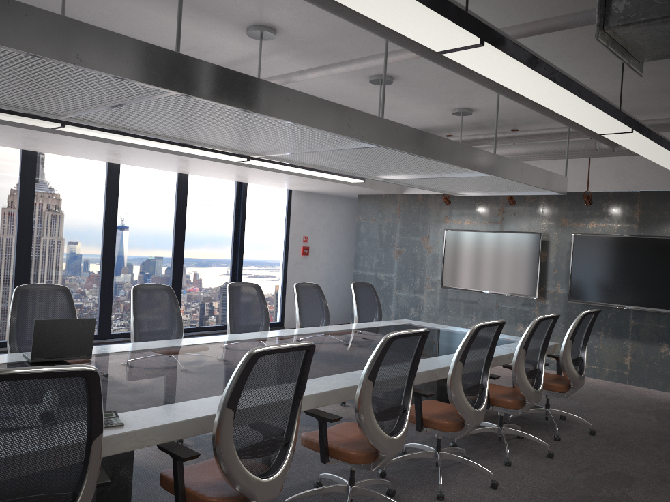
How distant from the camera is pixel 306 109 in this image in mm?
3592

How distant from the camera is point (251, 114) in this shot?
3.46 metres

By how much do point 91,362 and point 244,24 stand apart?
2885mm

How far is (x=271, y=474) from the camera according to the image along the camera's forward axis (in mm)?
2732

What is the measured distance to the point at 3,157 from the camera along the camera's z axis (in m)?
7.53

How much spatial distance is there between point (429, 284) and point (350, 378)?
6.32 meters

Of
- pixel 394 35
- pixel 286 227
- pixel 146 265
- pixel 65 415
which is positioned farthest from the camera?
pixel 286 227

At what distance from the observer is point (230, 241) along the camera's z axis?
10.2 metres

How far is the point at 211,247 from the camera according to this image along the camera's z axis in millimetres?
9927

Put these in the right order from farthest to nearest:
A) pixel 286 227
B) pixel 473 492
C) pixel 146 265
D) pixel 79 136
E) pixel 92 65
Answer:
1. pixel 286 227
2. pixel 146 265
3. pixel 79 136
4. pixel 473 492
5. pixel 92 65

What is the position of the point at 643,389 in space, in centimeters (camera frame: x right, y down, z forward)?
(390, 176, 767)

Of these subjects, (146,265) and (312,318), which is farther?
(146,265)

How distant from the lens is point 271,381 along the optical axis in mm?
2768

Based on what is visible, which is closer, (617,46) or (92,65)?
(92,65)

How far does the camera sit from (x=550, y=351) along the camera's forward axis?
589cm

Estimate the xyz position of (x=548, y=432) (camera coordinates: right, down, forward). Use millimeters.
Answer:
(1965, 1664, 5566)

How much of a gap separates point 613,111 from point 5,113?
4.41 m

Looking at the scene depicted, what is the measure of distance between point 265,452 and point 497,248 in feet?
22.9

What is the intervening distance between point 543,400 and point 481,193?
2.46 metres

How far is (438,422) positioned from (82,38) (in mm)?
3089

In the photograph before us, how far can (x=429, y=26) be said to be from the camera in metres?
2.29

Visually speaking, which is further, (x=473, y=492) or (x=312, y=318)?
(x=312, y=318)

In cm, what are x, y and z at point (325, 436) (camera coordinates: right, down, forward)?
(-6, 104, 341)
